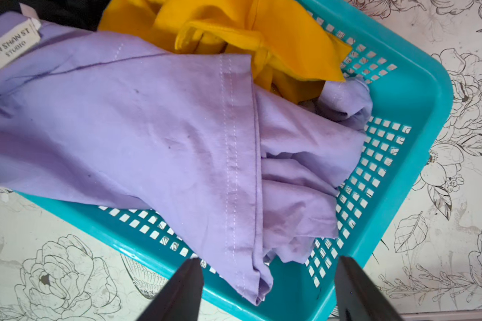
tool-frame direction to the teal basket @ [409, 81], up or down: Up
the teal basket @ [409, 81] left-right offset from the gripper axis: Right by 122 mm
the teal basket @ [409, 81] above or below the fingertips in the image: Above
